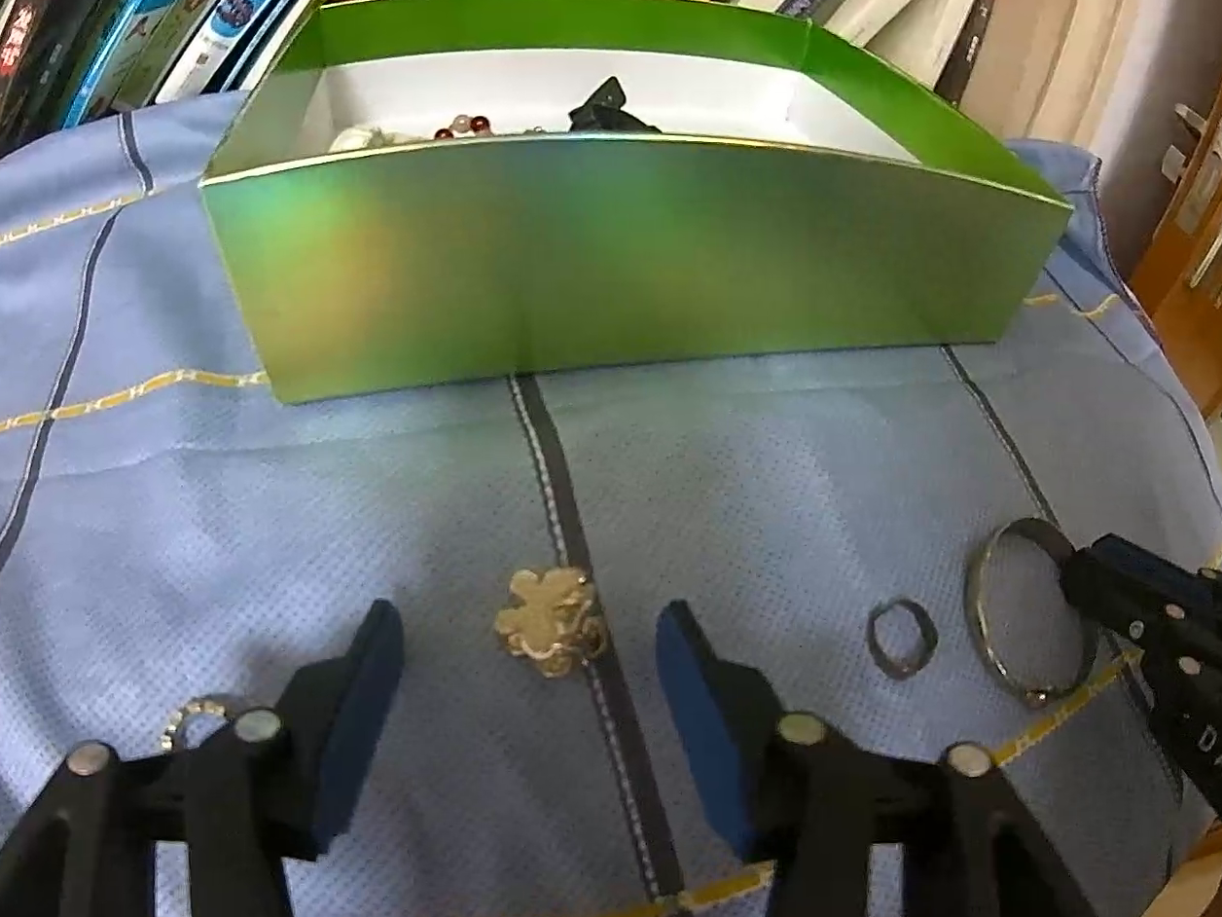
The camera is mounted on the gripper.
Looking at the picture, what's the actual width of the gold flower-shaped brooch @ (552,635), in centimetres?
2.4 centimetres
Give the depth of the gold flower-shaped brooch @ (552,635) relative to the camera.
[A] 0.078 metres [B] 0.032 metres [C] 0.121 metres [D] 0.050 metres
[C] 0.121 metres
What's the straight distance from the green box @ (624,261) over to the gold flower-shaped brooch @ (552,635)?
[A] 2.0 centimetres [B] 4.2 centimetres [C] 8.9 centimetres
[C] 8.9 centimetres
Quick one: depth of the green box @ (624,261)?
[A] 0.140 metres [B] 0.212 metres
[A] 0.140 metres
